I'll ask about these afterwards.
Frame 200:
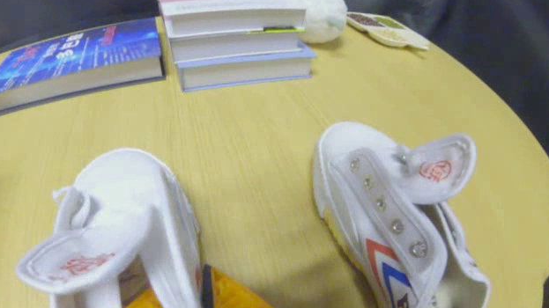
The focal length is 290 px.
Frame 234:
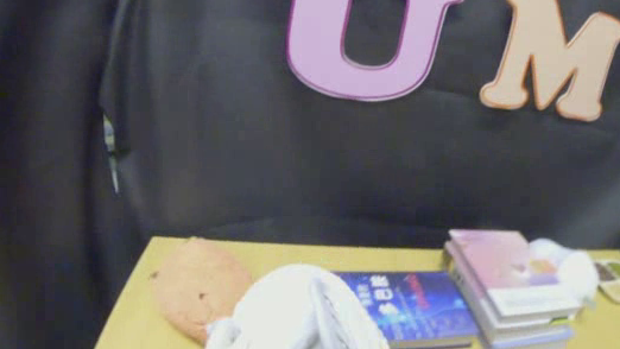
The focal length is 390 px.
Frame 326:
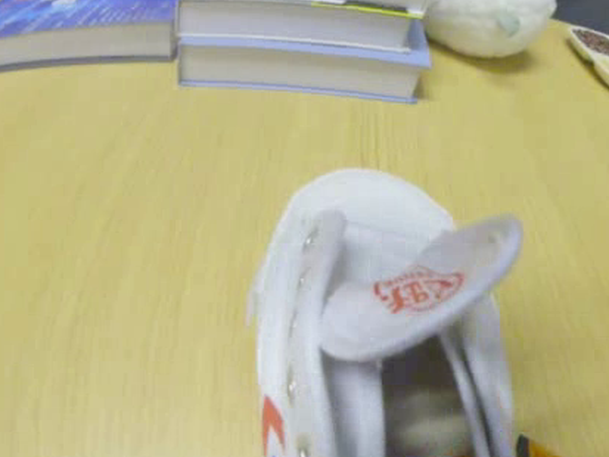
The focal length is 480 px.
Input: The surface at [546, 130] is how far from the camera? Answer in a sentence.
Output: The scene depth at the surface at [546, 130] is 0.324m.
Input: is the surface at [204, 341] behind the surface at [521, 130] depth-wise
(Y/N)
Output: N.
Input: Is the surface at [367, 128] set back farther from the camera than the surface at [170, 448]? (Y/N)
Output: Y.
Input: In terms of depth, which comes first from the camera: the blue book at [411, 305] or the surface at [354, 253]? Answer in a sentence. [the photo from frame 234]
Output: Comparing the blue book at [411, 305] and the surface at [354, 253], the smaller distance from the camera belongs to the blue book at [411, 305].
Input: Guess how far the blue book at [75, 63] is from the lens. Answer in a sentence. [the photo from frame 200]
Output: Seen from the camera, the blue book at [75, 63] lies at a depth of 0.274m.
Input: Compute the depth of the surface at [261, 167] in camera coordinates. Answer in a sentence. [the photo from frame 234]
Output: From where the picture was taken, the surface at [261, 167] is about 0.795m away.
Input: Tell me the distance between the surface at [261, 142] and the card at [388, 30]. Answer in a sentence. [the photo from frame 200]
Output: The direct distance between the surface at [261, 142] and the card at [388, 30] works out to 0.469m.
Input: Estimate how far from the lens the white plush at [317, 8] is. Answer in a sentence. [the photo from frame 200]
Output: The depth of the white plush at [317, 8] is 0.362m.
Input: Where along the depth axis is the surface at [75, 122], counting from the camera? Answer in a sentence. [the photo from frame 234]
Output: Measured from the camera, the surface at [75, 122] is 0.629m away.
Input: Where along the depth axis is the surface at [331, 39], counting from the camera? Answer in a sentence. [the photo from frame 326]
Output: The camera is separated from the surface at [331, 39] by 0.303m.
